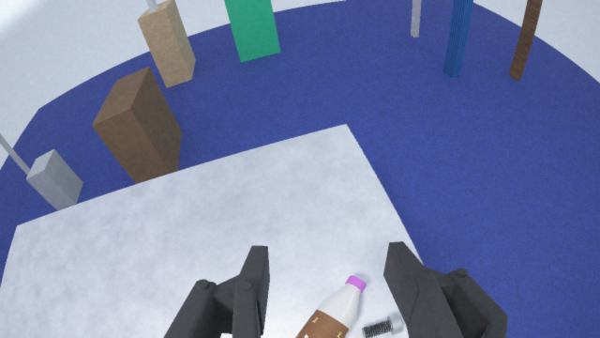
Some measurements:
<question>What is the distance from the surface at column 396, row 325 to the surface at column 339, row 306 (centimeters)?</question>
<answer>9</answer>
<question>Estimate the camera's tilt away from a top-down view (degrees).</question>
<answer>41</answer>
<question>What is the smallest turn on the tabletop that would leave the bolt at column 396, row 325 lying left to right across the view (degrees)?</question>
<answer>10</answer>
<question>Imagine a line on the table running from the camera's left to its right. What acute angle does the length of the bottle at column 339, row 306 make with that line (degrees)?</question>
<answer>55</answer>
